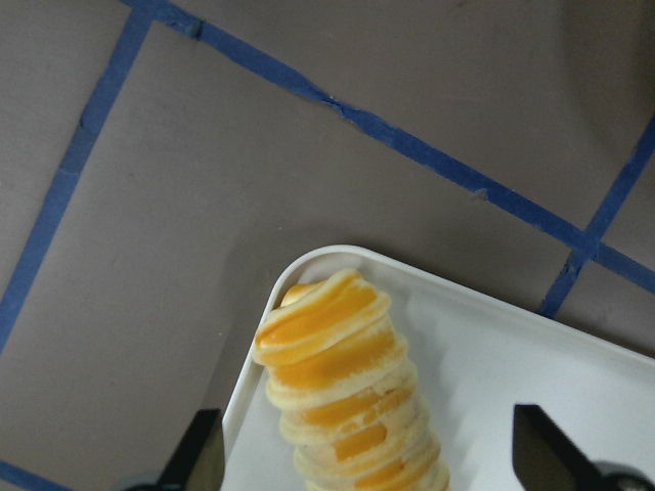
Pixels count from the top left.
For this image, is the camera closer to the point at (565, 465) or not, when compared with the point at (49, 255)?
Yes
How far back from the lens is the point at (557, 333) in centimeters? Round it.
24 cm
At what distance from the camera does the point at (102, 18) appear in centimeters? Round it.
21 cm
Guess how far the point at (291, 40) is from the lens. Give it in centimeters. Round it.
21 cm
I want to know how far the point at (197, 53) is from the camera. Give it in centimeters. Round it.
21 cm
